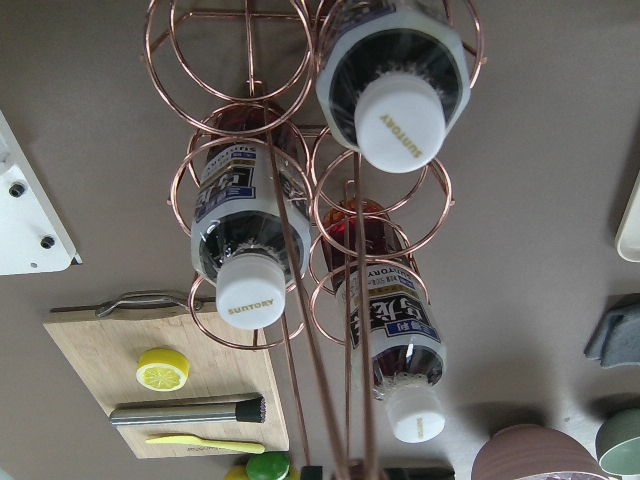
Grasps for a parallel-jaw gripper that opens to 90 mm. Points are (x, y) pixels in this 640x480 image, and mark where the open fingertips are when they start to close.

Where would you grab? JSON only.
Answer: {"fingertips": [[130, 359], [197, 371]]}

